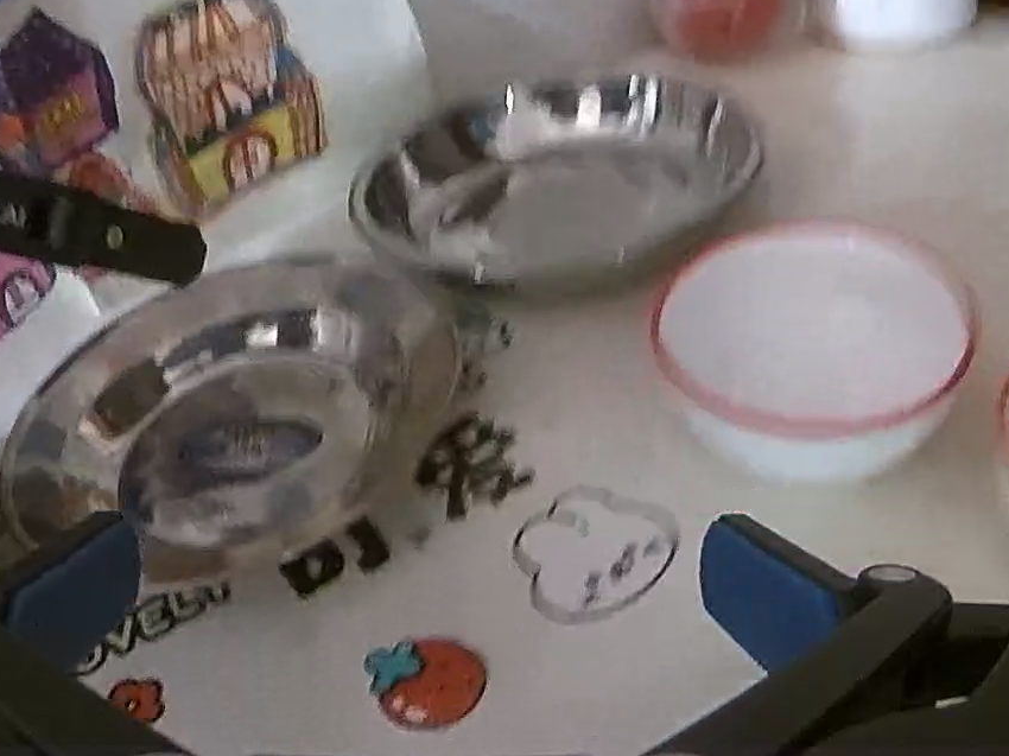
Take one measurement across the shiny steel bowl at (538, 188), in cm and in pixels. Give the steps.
Physical span: about 14.8 cm
Opposite edges: (351, 206), (759, 170)
Span in pixels = sqrt((759 - 351)^2 + (206 - 170)^2) = 410 px
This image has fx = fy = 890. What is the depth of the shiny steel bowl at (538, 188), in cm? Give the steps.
Depth = focal length * physical span / span in pixels = 890 * 14.8 / 410 = 32.1 cm
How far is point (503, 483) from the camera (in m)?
0.225
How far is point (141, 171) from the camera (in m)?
0.370
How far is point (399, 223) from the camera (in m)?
0.324
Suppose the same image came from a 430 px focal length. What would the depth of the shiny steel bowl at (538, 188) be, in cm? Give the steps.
Depth = focal length * physical span / span in pixels = 430 * 14.8 / 410 = 15.5 cm
